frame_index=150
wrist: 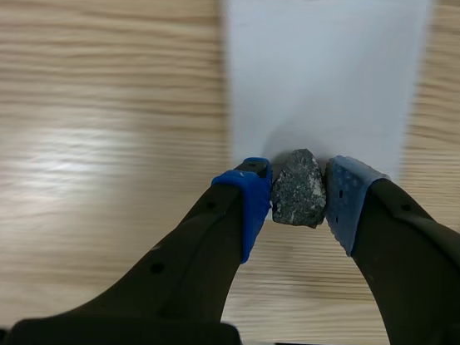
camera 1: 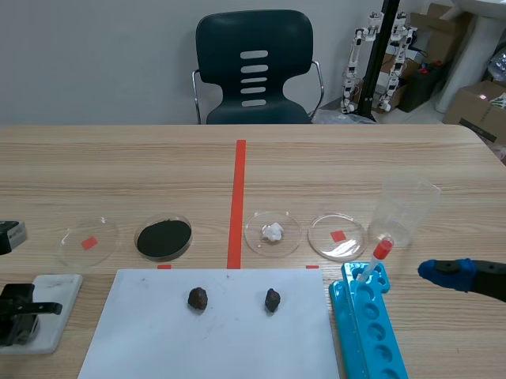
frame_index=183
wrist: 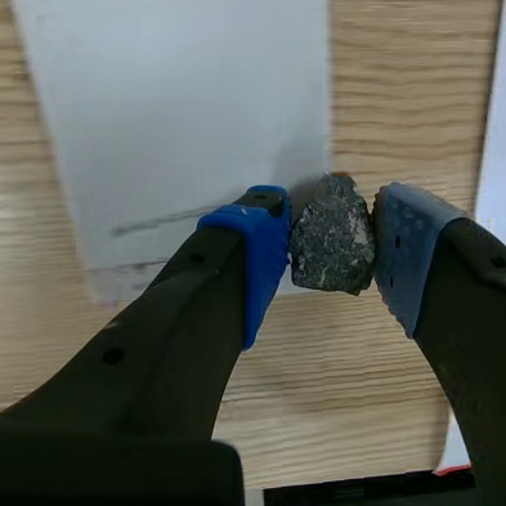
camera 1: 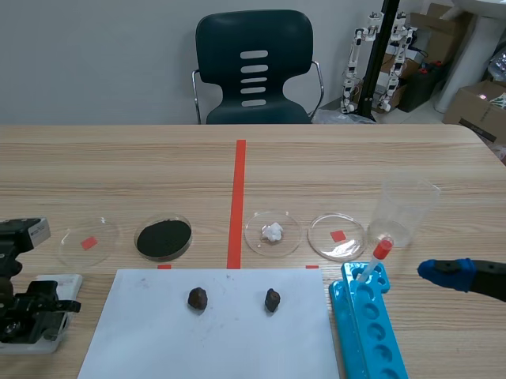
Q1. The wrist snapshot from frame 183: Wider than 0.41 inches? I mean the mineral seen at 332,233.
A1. yep

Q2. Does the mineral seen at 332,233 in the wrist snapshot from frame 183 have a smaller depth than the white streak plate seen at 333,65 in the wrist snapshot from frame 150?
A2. nope

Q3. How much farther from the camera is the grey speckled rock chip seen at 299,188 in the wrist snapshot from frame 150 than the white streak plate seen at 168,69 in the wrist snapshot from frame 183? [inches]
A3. 1.0 inches

